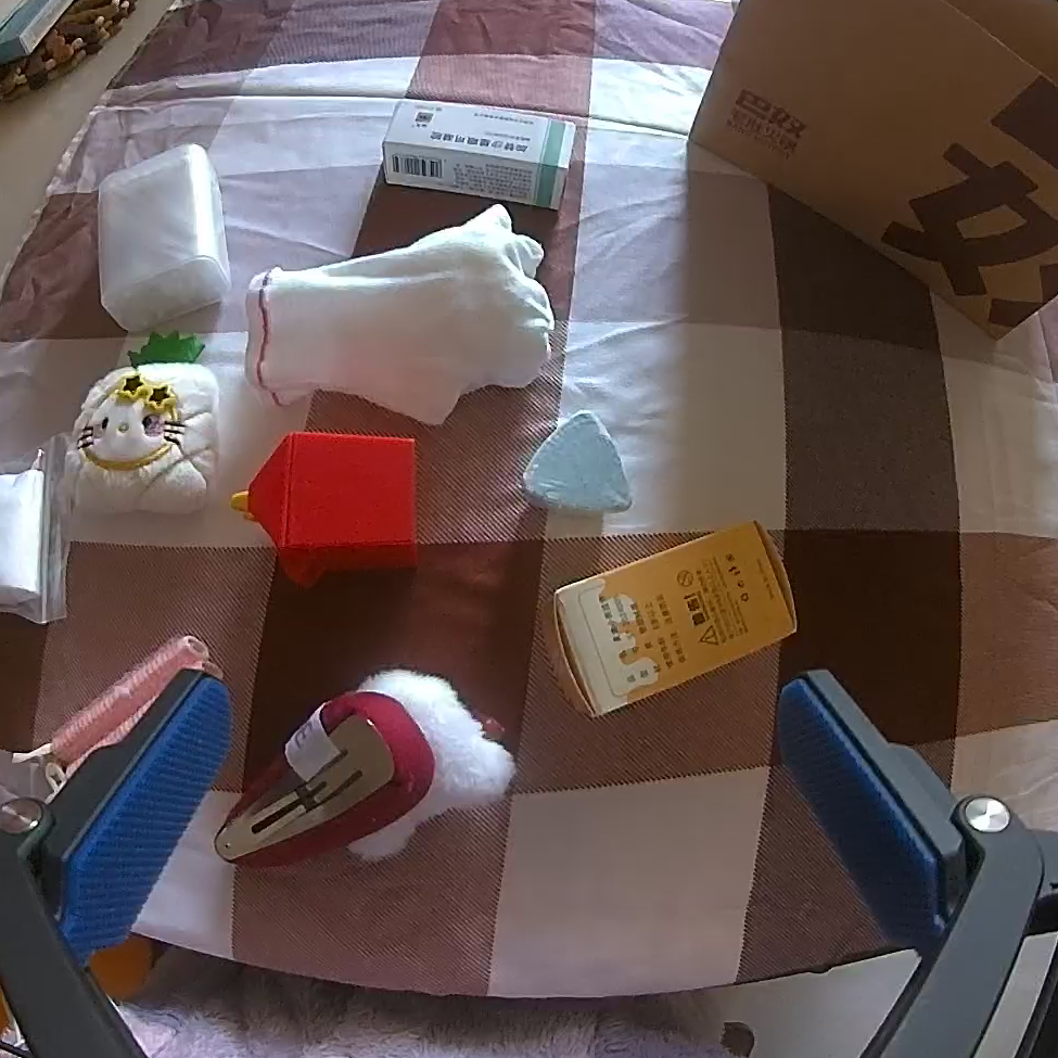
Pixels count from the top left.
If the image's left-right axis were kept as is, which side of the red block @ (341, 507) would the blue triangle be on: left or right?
right

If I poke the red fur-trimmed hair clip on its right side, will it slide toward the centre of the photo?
no

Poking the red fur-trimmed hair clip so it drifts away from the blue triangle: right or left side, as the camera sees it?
right

